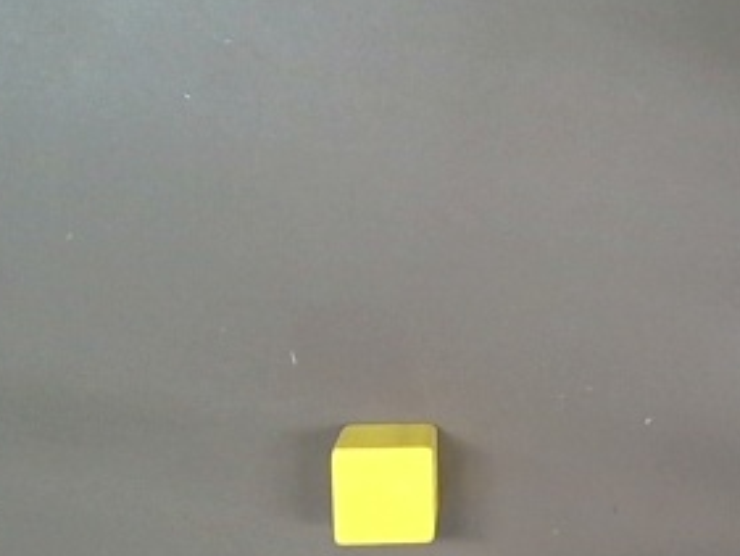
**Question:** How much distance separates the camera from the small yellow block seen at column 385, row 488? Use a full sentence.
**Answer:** Relative to the camera, the small yellow block seen at column 385, row 488 sits at a depth of 503 mm.

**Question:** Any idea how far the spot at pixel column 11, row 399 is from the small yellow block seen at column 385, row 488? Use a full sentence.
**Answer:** The 3D distance between the spot at pixel column 11, row 399 and the small yellow block seen at column 385, row 488 comes to 213 mm.

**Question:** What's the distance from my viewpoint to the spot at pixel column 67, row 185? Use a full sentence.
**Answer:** The picture puts the spot at pixel column 67, row 185 at a depth of 562 mm.

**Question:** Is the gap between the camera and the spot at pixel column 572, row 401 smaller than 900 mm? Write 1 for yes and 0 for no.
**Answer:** 1

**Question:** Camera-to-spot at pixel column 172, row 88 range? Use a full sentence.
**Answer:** From the look of it, the spot at pixel column 172, row 88 is 548 mm from the camera.

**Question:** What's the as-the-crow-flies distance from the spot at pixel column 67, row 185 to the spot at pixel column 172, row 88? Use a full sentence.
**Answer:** Measured in 3D, the distance from the spot at pixel column 67, row 185 to the spot at pixel column 172, row 88 is 75 mm.

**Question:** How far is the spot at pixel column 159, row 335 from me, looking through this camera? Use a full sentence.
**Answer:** The camera is separated from the spot at pixel column 159, row 335 by 564 mm.

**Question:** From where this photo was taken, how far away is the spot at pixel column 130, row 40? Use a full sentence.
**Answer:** The camera is separated from the spot at pixel column 130, row 40 by 548 mm.

